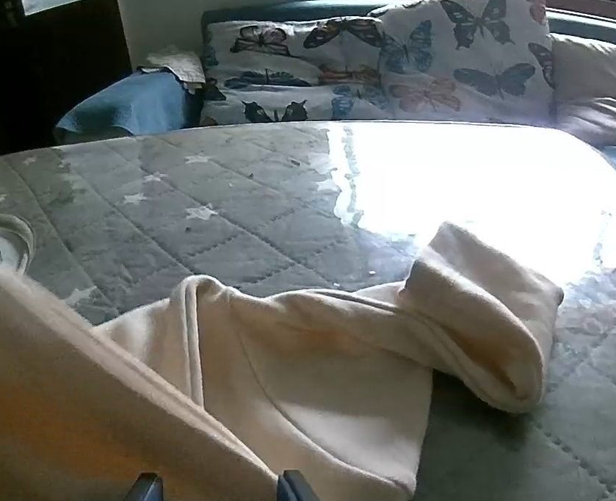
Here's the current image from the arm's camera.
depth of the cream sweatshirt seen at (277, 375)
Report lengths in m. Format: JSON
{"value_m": 0.222}

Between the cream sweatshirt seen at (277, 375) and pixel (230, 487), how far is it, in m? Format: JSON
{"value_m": 0.083}

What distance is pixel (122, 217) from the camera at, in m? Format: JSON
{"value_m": 0.403}

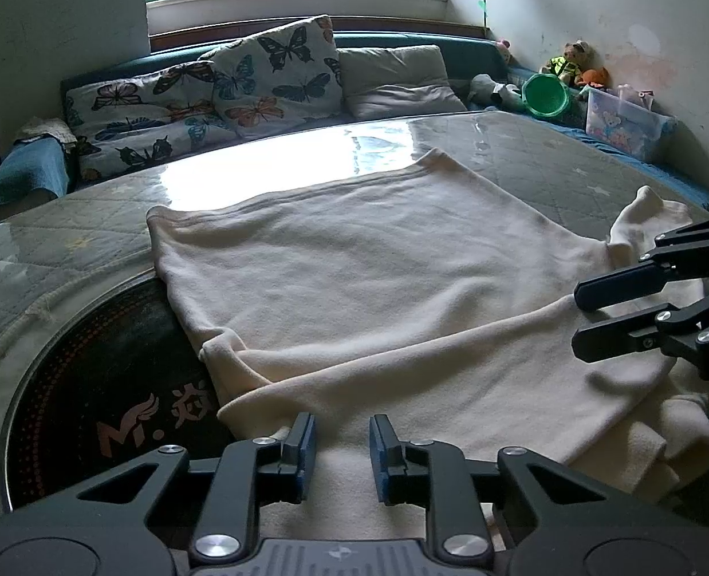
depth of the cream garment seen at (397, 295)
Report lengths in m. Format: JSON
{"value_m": 0.250}

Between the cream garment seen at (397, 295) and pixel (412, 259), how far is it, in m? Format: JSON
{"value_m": 0.036}

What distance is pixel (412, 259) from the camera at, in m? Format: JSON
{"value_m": 0.275}

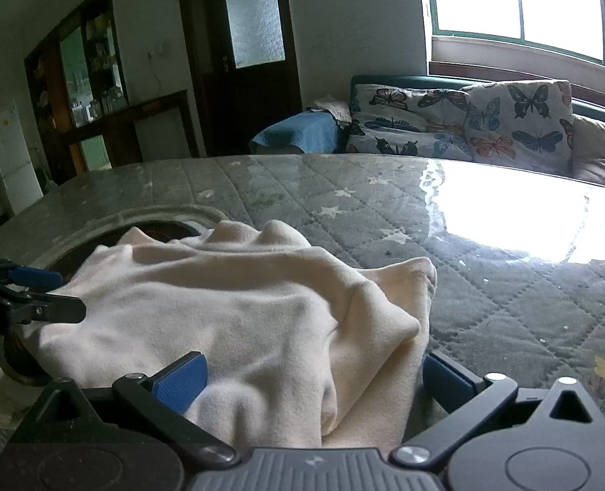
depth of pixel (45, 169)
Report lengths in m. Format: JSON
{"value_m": 3.362}

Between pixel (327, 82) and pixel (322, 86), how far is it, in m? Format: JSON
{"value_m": 0.044}

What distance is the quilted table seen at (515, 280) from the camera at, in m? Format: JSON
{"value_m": 0.199}

